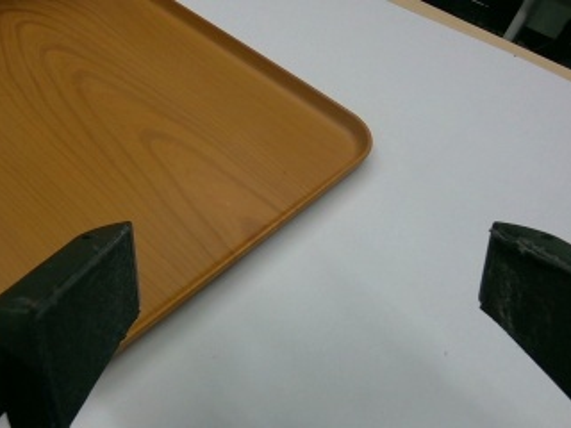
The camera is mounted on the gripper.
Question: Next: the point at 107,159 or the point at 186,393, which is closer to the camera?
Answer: the point at 186,393

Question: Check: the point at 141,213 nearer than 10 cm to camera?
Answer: no

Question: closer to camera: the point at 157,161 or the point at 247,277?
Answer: the point at 247,277

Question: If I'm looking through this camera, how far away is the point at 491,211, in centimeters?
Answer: about 26.3 cm

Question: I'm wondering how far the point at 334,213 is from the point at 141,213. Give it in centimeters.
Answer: about 11.5 cm

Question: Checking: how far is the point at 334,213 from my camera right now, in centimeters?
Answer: about 24.3 cm

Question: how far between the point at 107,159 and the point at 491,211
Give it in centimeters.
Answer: about 25.2 cm

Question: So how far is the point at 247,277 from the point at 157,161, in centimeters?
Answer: about 9.8 cm

